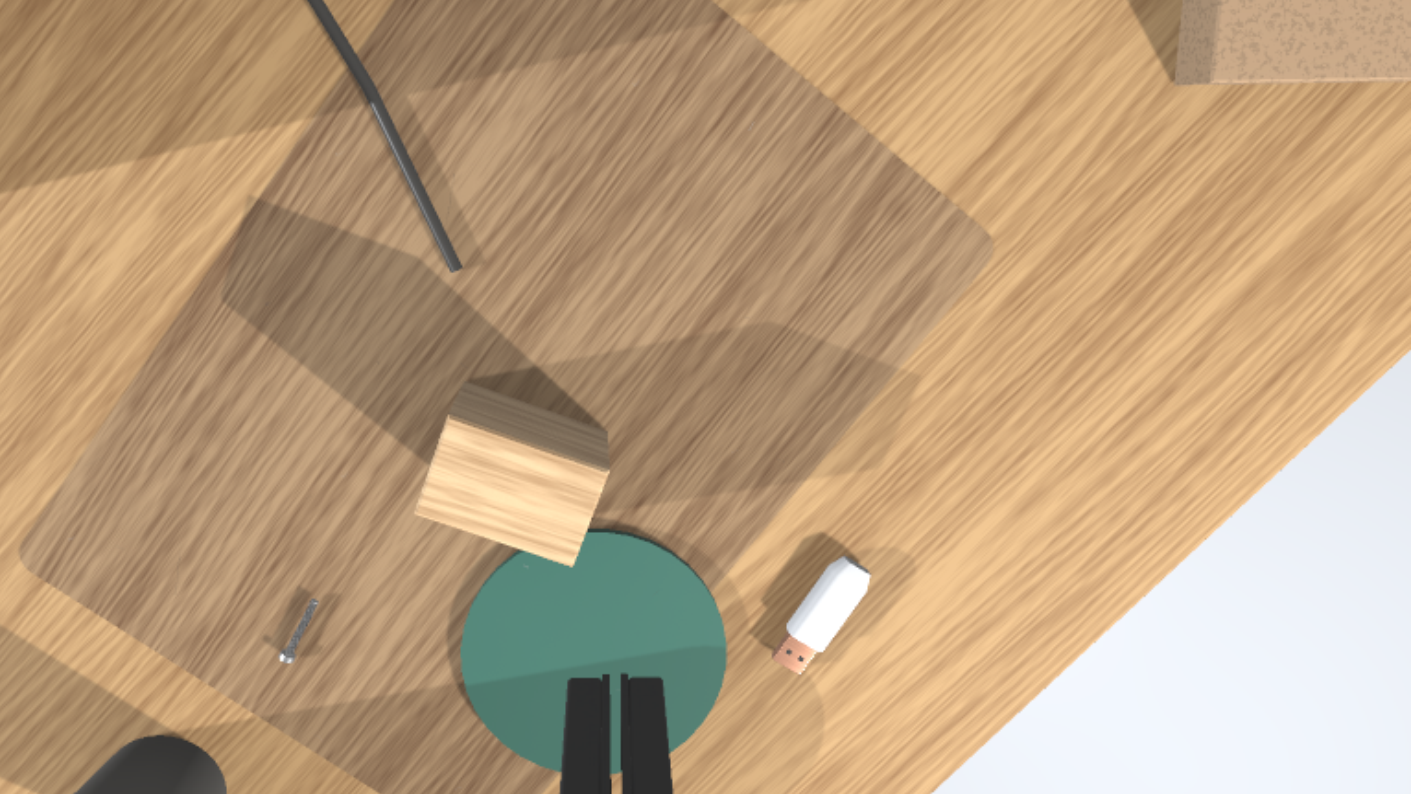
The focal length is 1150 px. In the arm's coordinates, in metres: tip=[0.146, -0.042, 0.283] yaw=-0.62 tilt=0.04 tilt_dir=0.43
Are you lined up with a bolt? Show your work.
Bolt: pixel (290, 651)
Going straight down, the gripper lands at: (596, 309)
Error right in the image ≈ -0.112 m
Error up in the image ≈ -0.123 m
Image right, in the arm's axes = (cos(yaw), sin(yaw)) = (cos(-0.62), sin(-0.62)) = (0.814, -0.581)
Image up, in the arm's axes = (-sin(yaw), cos(yaw)) = (0.581, 0.814)
Move = error right * image right + error up * image up = -0.112 * (0.814, -0.581) + (-0.123) * (0.581, 0.814) = (-0.163, -0.035) m
New position = tip + move = (0.146, -0.042) + (-0.163, -0.035) = (-0.017, -0.077) m
Length of the move = sqrt((-0.163)^2 + (-0.035)^2) = 0.167 m
Lined up (within 0.02 m)? 0.167 >= 0.02, so no
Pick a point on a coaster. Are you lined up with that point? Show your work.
Coaster: pixel (590, 634)
Going straight down, the gripper lands at: (596, 309)
Error right in the image ≈ -0.003 m
Error up in the image ≈ -0.118 m
Image right, in the arm's axes = (cos(yaw), sin(yaw)) = (cos(-0.62), sin(-0.62)) = (0.814, -0.581)
Image up, in the arm's axes = (-sin(yaw), cos(yaw)) = (0.581, 0.814)
Move = error right * image right + error up * image up = -0.003 * (0.814, -0.581) + (-0.118) * (0.581, 0.814) = (-0.071, -0.094) m
New position = tip + move = (0.146, -0.042) + (-0.071, -0.094) = (0.075, -0.136) m
Length of the move = sqrt((-0.071)^2 + (-0.094)^2) = 0.118 m
Lined up (within 0.02 m)? 0.118 >= 0.02, so no
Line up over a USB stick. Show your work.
USB stick: pixel (822, 614)
Going straight down, the gripper lands at: (596, 309)
Error right in the image ≈ 0.080 m
Error up in the image ≈ -0.109 m
Image right, in the arm's axes = (cos(yaw), sin(yaw)) = (cos(-0.62), sin(-0.62)) = (0.814, -0.581)
Image up, in the arm's axes = (-sin(yaw), cos(yaw)) = (0.581, 0.814)
Move = error right * image right + error up * image up = 0.080 * (0.814, -0.581) + (-0.109) * (0.581, 0.814) = (0.002, -0.135) m
New position = tip + move = (0.146, -0.042) + (0.002, -0.135) = (0.148, -0.177) m
Length of the move = sqrt(0.002^2 + (-0.135)^2) = 0.135 m
Already lined up (within 0.02 m)? 0.135 >= 0.02, so no
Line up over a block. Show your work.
Block: pixel (516, 474)
Going straight down, the gripper lands at: (596, 309)
Error right in the image ≈ -0.025 m
Error up in the image ≈ -0.042 m
Image right, in the arm's axes = (cos(yaw), sin(yaw)) = (cos(-0.62), sin(-0.62)) = (0.814, -0.581)
Image up, in the arm's axes = (-sin(yaw), cos(yaw)) = (0.581, 0.814)
Move = error right * image right + error up * image up = -0.025 * (0.814, -0.581) + (-0.042) * (0.581, 0.814) = (-0.045, -0.020) m
New position = tip + move = (0.146, -0.042) + (-0.045, -0.020) = (0.101, -0.062) m
Length of the move = sqrt((-0.045)^2 + (-0.020)^2) = 0.049 m
Already lined up (within 0.02 m)? 0.049 >= 0.02, so no
